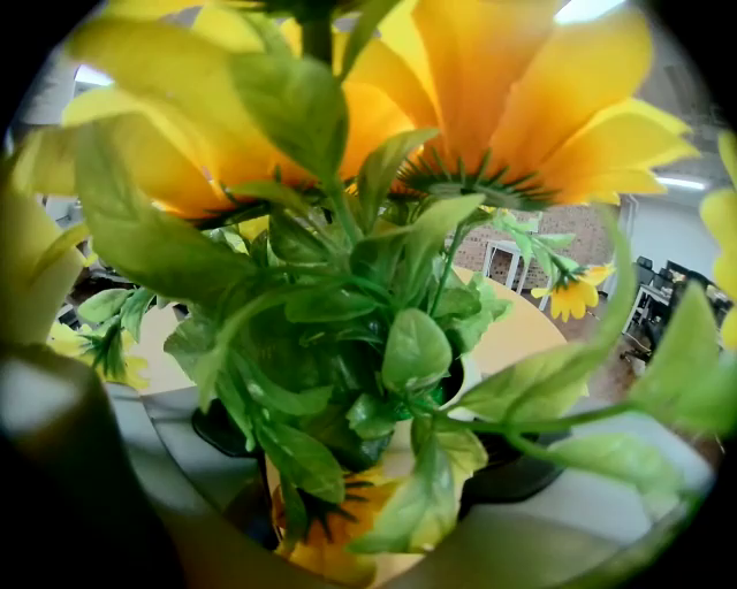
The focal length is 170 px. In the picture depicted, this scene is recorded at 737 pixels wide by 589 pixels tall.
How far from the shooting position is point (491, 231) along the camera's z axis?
1887 millimetres

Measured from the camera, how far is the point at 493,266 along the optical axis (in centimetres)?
202.4
